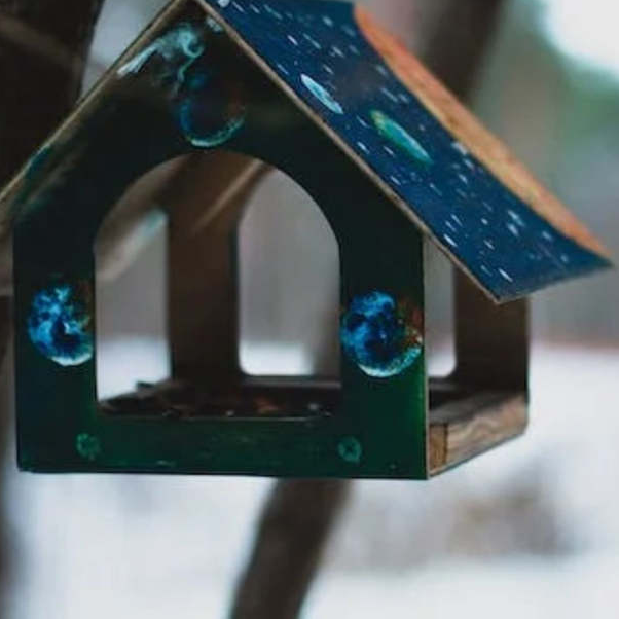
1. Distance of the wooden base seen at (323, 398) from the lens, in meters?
1.301
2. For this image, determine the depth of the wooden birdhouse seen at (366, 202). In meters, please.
1.069
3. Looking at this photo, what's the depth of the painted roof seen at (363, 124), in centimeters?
108.1
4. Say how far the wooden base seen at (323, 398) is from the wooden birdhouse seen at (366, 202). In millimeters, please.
249
